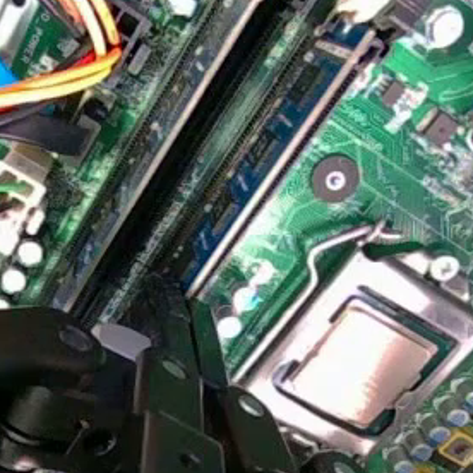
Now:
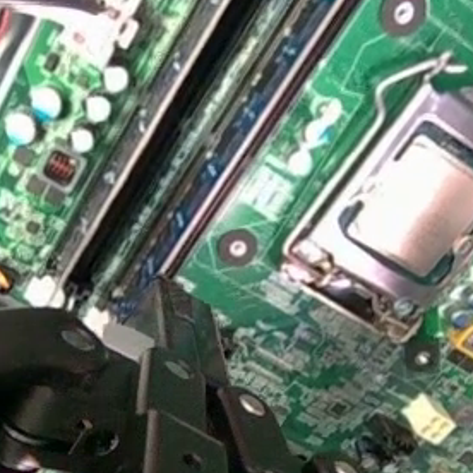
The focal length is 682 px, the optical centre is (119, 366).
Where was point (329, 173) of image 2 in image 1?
[264, 330]
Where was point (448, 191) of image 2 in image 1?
[386, 350]
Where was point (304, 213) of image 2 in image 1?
[239, 366]
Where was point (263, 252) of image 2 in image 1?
hidden
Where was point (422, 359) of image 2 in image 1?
out of view
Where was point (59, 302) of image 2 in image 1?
out of view
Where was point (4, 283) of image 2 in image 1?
out of view
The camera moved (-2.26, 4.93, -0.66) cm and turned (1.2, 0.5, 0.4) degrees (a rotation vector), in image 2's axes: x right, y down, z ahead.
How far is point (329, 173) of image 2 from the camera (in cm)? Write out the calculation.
Match in image 1: (264, 330)
Lens distortion: small
Without the rotation = (264, 330) rotated by (-1.2, -0.5, -0.4) degrees = (257, 343)
Parallax in y = 343 - 173 = 170 px
Pixels from centre = 343 - 366 = -23 px
Depth = (focal length × move down - pixels from centre × move ahead) / parallax = (682 × 4.93 - (-23) × (-0.66)) / 170 = (3362.26 - 15.18) / 170 = 3347.08 / 170 = 19.7 cm
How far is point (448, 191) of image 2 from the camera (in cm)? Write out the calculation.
Match in image 1: (386, 350)
Lens distortion: small
Without the rotation = (386, 350) rotated by (-1.2, -0.5, -0.4) degrees = (379, 362)
Parallax in y = 362 - 191 = 171 px
Pixels from centre = 362 - 366 = -4 px
Depth = (focal length × move down - pixels from centre × move ahead) / parallax = (682 × 4.93 - (-4) × (-0.66)) / 171 = (3362.26 - 2.64) / 171 = 3359.62 / 171 = 19.6 cm
